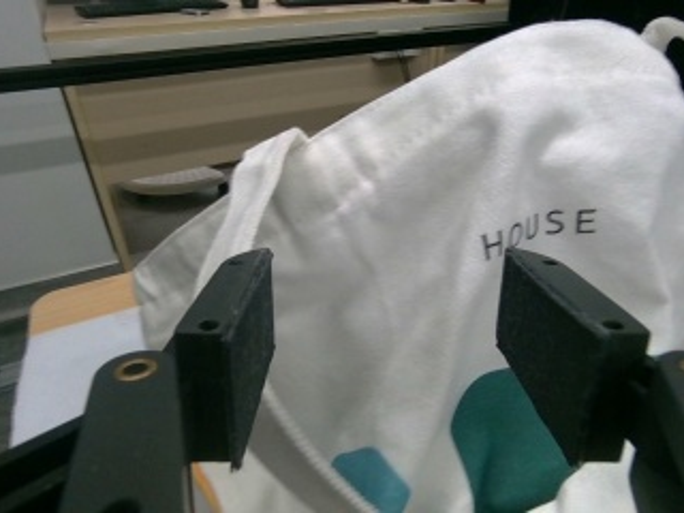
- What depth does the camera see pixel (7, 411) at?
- 107.1 cm.
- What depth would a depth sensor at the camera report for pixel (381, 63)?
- 154.1 cm.
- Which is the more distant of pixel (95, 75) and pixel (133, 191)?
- Pixel (133, 191).
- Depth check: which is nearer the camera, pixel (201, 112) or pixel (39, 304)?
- Pixel (39, 304).
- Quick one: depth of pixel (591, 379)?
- 6.7 cm.
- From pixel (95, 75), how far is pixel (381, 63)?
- 91.8 cm.
